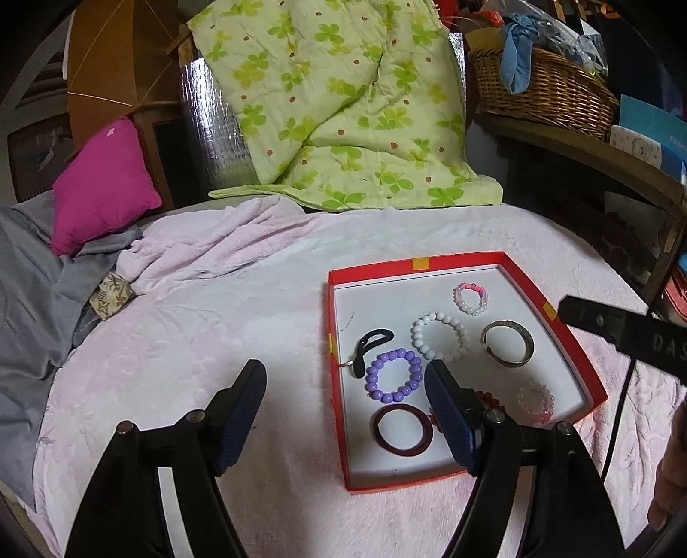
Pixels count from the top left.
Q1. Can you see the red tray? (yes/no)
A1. yes

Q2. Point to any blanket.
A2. (x=215, y=322)

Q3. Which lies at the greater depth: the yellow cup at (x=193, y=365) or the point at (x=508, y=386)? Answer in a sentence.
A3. The camera can't see the yellow cup from here.

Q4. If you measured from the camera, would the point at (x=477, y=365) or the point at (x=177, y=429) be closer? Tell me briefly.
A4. Going with the point at (x=177, y=429).

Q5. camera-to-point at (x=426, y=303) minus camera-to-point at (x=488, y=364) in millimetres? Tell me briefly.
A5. About 78 mm further away.

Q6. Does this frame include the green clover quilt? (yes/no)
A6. yes

